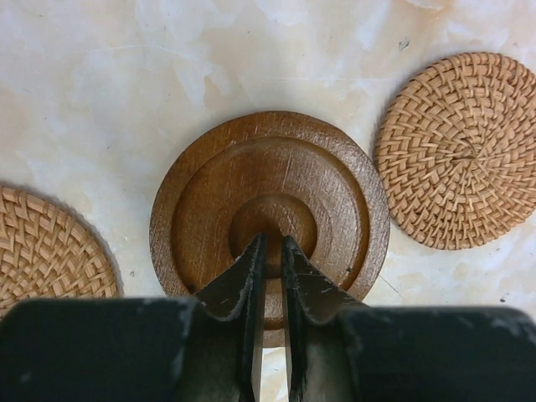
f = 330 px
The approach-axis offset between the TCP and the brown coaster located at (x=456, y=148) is 0.042 meters.
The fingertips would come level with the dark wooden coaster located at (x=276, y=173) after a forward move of 0.020 meters.
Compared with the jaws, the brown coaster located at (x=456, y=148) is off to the right.
